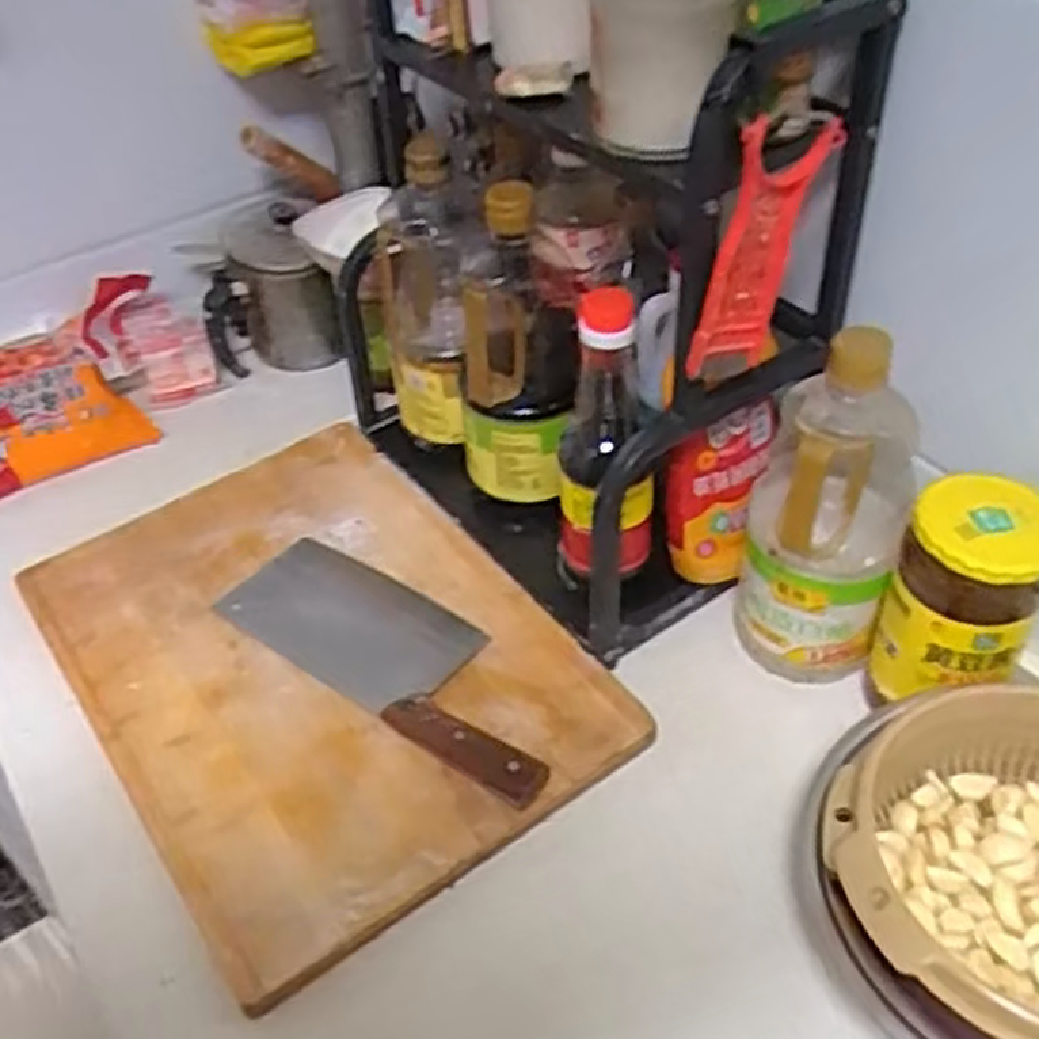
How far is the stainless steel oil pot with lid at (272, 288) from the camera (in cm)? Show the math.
Endpoints: (272, 198), (273, 367)
Real size ≈ 16.6 cm
Size in the image = √((273 - 272)² + (367 - 198)²) = 169 px
Focal length ≈ 1070 px
Distance from the camera = focal length × real size / size in the image = 1070 × 16.6 / 169 = 105.1 cm
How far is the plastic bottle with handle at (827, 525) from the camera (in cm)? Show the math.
Endpoints: (881, 330), (780, 676)
Real size ≈ 23.3 cm
Size in the image = √((881 - 780)² + (676 - 330)²) = 360 px
Distance from the camera = focal length × real size / size in the image = 1070 × 23.3 / 360 = 69.3 cm
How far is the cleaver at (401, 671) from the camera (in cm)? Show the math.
Endpoints: (243, 582), (548, 780)
Real size ≈ 26.1 cm
Size in the image = √((548 - 243)² + (780 - 582)²) = 364 px
Distance from the camera = focal length × real size / size in the image = 1070 × 26.1 / 364 = 76.7 cm
